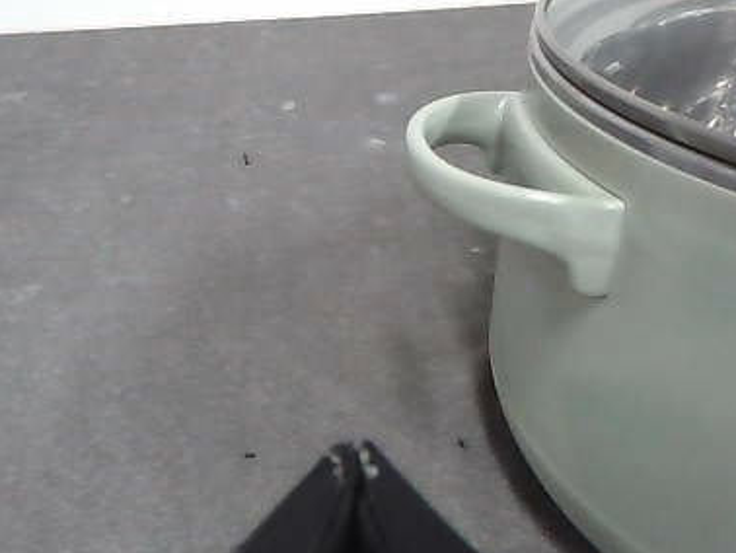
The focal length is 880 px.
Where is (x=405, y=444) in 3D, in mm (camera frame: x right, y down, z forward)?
(13, 58, 304)

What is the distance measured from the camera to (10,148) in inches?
20.87

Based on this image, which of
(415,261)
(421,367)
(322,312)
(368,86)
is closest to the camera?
(421,367)

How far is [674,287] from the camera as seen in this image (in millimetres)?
187

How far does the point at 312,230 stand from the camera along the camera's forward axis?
435mm

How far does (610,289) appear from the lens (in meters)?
0.20

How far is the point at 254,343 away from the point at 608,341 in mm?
181

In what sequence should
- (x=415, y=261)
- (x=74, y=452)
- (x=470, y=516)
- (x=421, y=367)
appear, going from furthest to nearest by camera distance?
1. (x=415, y=261)
2. (x=421, y=367)
3. (x=74, y=452)
4. (x=470, y=516)

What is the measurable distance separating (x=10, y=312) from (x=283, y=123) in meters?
0.23

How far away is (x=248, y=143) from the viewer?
53.0 centimetres

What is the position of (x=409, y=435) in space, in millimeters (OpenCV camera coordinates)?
(15, 56, 309)

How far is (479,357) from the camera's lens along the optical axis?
1.130ft

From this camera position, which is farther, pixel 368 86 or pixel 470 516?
pixel 368 86

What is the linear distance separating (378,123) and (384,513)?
0.46 metres

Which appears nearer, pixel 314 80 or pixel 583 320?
pixel 583 320

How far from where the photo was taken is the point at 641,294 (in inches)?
7.68

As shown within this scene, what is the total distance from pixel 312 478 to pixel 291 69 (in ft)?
1.81

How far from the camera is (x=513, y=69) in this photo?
2.047 feet

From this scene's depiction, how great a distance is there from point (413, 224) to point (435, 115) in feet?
0.66

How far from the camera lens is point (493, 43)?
2.220 feet

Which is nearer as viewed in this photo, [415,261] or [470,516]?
[470,516]

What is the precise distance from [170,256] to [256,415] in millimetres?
128

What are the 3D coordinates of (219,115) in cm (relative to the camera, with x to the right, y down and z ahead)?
(-9.6, -10.3, 56.8)
